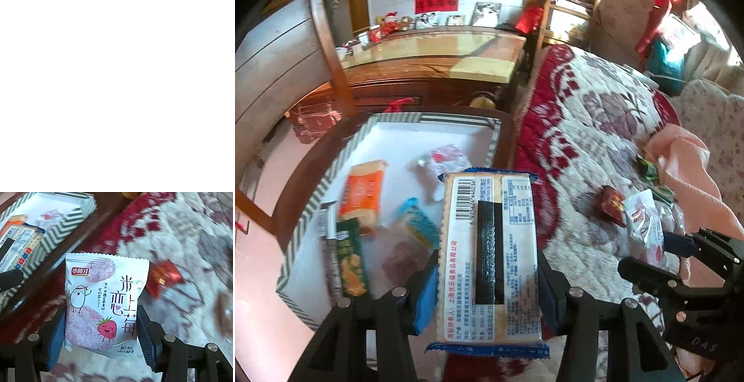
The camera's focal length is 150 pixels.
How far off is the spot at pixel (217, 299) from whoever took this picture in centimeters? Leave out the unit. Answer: 20.8
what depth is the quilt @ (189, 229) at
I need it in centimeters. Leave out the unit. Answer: 26.6
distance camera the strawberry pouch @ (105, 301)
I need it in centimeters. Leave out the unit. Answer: 10.9
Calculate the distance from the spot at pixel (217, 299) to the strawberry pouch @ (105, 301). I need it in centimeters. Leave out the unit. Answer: 20.1
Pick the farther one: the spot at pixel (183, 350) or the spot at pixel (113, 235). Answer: spot at pixel (113, 235)
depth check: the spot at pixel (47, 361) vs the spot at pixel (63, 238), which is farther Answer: spot at pixel (63, 238)
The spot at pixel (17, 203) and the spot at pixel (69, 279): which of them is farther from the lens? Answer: spot at pixel (17, 203)
